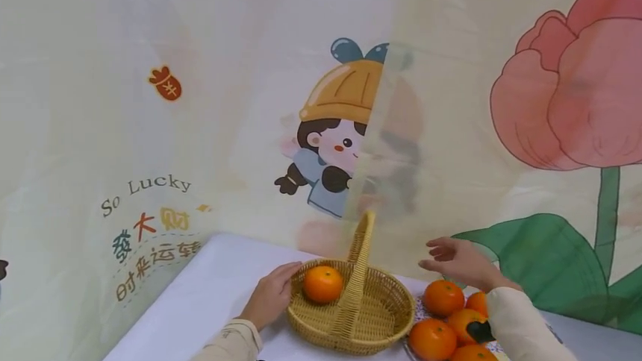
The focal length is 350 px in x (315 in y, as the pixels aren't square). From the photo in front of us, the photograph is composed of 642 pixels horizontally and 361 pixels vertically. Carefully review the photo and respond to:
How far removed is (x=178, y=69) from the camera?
596 millimetres

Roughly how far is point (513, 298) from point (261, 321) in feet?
1.203

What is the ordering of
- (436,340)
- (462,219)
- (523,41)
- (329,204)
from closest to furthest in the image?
(523,41) → (436,340) → (462,219) → (329,204)

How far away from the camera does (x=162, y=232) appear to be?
2.525 feet

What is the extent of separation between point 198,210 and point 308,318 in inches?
13.52

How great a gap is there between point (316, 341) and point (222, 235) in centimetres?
37.0

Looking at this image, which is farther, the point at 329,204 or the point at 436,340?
the point at 329,204

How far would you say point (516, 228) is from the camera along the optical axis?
643 millimetres

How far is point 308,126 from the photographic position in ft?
2.163

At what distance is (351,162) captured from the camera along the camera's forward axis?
65.3cm

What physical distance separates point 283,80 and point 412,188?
0.308m

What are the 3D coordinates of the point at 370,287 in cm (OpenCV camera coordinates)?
(10.1, 24.2, 70.0)

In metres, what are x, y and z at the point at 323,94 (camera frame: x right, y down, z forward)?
(0.005, -0.163, 0.621)

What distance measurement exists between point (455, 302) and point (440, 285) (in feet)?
0.157

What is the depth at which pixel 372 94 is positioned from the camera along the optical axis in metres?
0.579

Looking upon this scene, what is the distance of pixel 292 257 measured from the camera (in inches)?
31.14

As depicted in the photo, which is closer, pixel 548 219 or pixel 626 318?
pixel 548 219

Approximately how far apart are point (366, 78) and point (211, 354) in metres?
0.502

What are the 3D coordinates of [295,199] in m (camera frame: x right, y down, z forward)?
(-0.055, 0.047, 0.753)

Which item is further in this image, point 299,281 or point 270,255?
point 270,255

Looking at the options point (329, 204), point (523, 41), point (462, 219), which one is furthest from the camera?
point (329, 204)

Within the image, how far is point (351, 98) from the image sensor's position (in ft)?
1.980

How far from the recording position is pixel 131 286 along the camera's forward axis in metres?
0.709
